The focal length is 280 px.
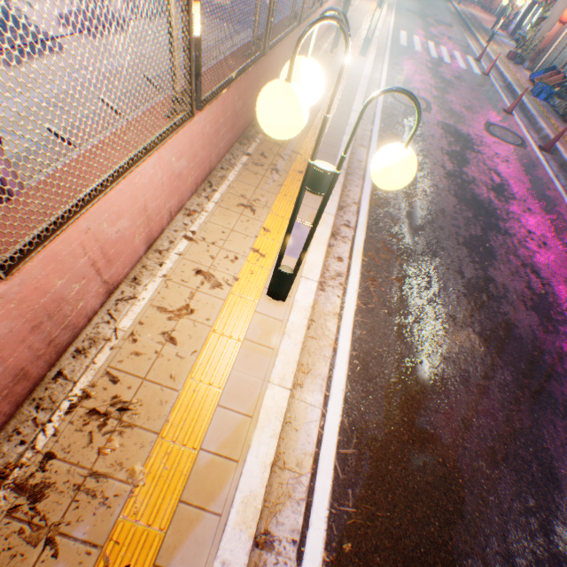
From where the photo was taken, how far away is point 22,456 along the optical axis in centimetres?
201

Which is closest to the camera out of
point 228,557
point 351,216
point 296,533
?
point 228,557

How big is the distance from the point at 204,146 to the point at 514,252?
18.6ft

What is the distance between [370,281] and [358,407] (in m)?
1.78

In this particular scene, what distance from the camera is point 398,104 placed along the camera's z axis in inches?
336

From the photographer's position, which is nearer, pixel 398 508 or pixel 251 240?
pixel 398 508

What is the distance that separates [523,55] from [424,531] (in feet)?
74.5

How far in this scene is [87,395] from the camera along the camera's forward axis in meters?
2.30

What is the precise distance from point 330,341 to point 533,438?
2.51m

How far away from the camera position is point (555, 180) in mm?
7797

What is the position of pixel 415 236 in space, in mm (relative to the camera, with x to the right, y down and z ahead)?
(2271, -818, 4895)

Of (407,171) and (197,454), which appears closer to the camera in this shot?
(407,171)

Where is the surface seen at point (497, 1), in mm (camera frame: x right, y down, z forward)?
(21992, -29004, 29141)

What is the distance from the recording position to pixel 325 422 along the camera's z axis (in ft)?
9.18

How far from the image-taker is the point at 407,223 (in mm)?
5059

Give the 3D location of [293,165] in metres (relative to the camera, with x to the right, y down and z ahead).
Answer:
(0.18, -2.05, 4.92)

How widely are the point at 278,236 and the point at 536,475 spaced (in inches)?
153

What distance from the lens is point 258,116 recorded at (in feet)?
4.93

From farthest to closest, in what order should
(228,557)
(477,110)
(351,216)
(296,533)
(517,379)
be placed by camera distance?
(477,110) > (351,216) > (517,379) > (296,533) > (228,557)

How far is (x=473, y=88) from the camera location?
11617 mm

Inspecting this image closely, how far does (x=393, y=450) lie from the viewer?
2.79 metres

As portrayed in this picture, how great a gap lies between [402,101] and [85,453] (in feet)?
35.7

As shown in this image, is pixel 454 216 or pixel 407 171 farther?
pixel 454 216
